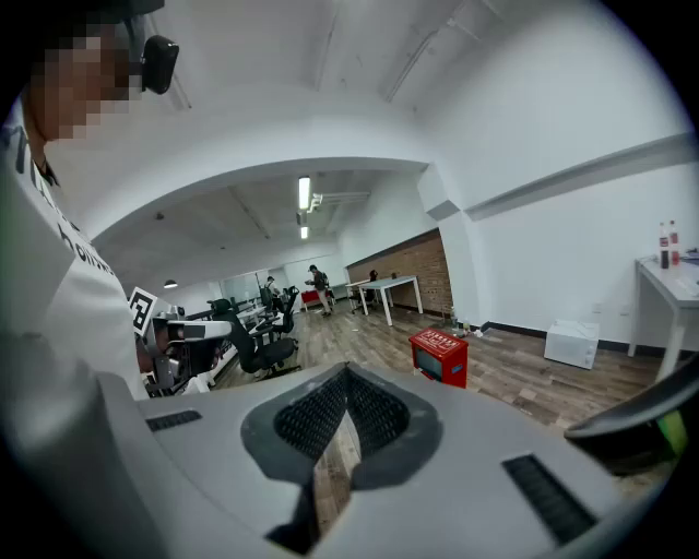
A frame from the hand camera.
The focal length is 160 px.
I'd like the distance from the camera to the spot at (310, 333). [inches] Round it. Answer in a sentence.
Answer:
From the lens, the spot at (310, 333) is about 136 in away.
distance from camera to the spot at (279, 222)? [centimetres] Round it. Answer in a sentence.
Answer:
The z-distance from the camera to the spot at (279, 222) is 509 cm.
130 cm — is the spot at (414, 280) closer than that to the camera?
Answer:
No.
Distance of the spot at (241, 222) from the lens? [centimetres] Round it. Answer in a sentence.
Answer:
In this image, the depth of the spot at (241, 222) is roughly 436 cm.
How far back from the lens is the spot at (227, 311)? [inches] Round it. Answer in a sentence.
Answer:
The distance from the camera to the spot at (227, 311) is 65 in.
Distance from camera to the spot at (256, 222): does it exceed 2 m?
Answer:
Yes.
